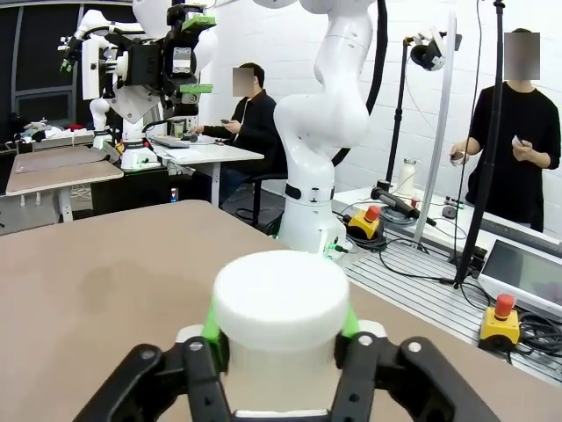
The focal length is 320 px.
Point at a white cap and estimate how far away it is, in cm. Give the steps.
Position in the image: (282, 301)
Edge pixels: (214, 301), (348, 301)
Size in the image = 348 − 214 = 134 px
True size ≈ 4.9 cm
Depth = focal length × true size / size in the image = 320 × 4.9 / 134 = 11.7 cm
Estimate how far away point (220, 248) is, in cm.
51.6
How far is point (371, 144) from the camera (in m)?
2.677
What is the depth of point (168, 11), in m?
0.283
